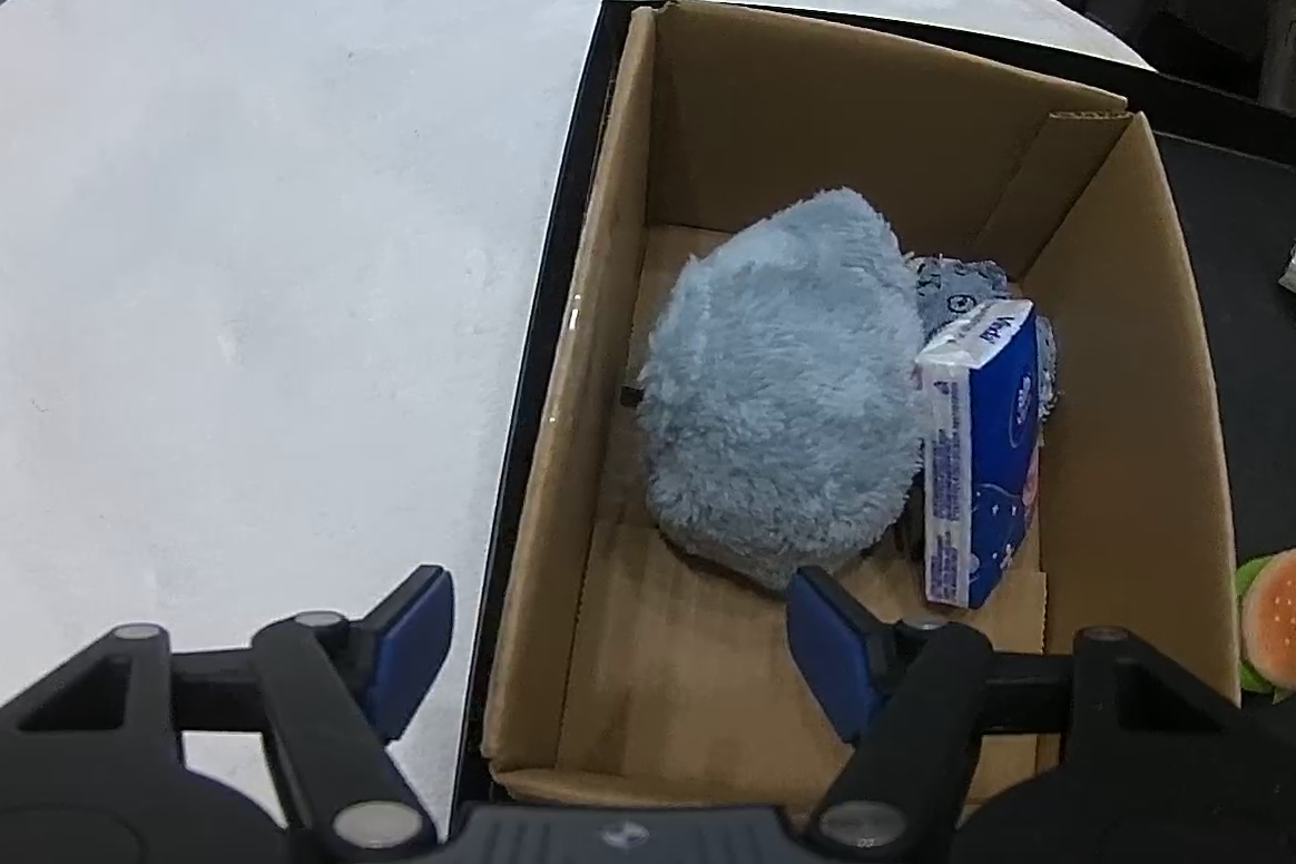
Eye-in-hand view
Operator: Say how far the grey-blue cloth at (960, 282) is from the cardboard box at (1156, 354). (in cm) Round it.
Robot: 8 cm
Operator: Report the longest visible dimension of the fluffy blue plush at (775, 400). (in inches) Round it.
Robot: 4 in
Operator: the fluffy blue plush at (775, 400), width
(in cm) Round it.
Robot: 7 cm
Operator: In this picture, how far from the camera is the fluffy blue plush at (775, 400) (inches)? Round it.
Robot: 7 in
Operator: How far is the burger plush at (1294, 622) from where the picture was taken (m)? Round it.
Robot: 0.20 m
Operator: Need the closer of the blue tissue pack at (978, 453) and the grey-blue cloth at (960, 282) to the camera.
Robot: the blue tissue pack
